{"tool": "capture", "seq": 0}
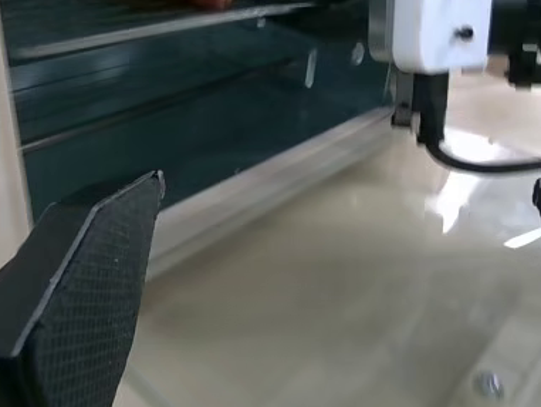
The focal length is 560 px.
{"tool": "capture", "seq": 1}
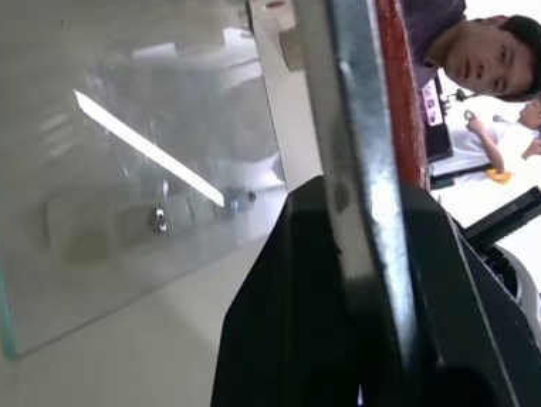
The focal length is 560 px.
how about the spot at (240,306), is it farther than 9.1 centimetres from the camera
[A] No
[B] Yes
A
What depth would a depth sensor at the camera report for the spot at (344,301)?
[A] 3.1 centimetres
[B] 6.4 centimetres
B
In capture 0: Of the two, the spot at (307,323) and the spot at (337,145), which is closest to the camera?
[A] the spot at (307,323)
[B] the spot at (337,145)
A
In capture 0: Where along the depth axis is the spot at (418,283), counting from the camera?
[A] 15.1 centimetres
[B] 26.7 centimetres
B
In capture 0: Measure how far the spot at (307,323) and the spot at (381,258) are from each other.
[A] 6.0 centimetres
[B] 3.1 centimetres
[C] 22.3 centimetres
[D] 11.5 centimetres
A
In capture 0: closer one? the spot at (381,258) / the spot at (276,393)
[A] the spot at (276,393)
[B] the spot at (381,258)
A
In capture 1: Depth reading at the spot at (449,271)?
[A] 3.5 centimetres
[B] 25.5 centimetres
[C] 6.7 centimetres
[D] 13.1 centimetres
C
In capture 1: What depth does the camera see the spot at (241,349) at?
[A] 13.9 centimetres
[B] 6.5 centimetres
B
